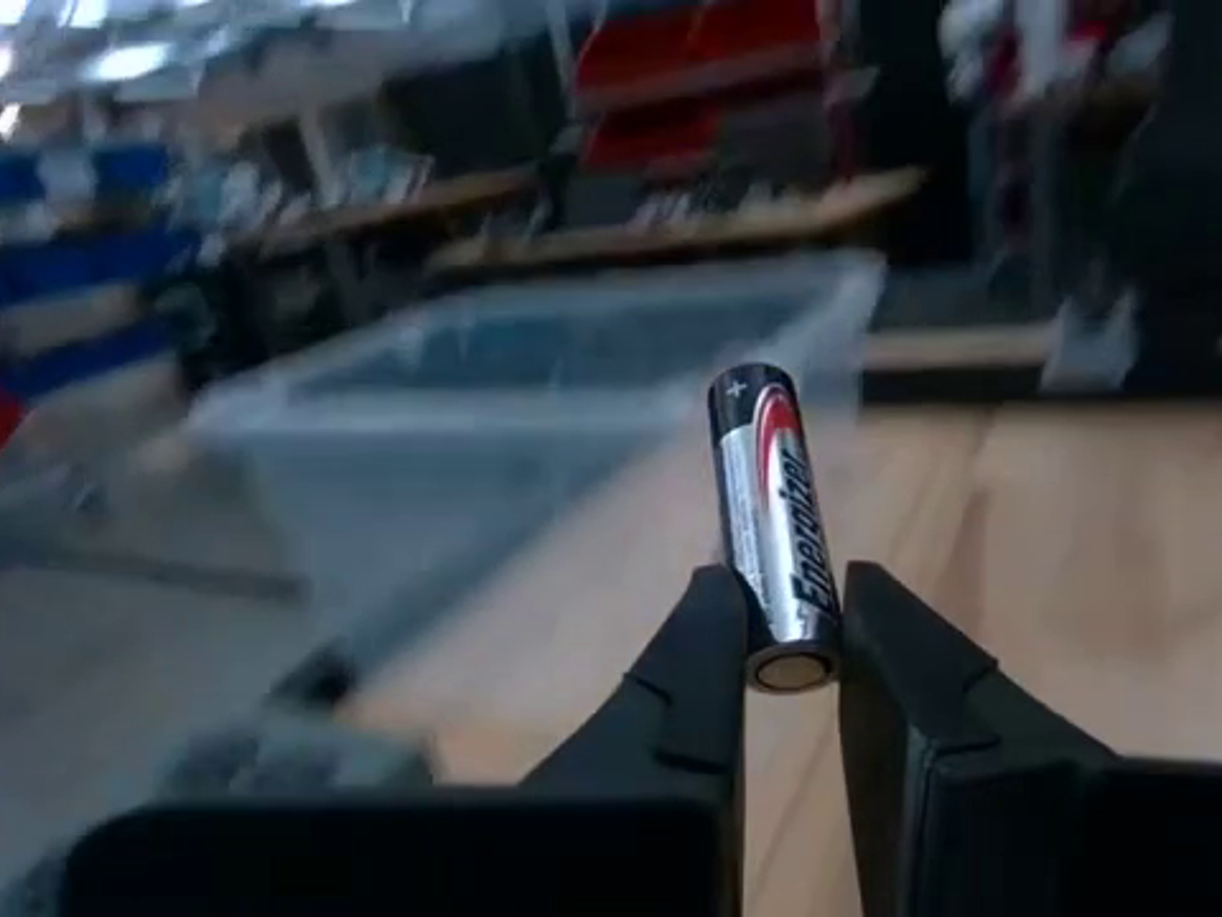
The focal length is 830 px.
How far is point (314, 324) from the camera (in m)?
3.331
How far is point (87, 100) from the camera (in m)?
4.342
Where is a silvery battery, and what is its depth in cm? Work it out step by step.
Position in the image: (775, 548)
Edge pixels: (724, 536), (819, 519)
Size in pixels = √((819 - 724)² + (536 - 519)²) = 97 px
Physical size ≈ 1.2 cm
Depth = focal length × physical size / size in pixels = 830 × 1.2 / 97 = 10.3 cm
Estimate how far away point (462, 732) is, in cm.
35.0
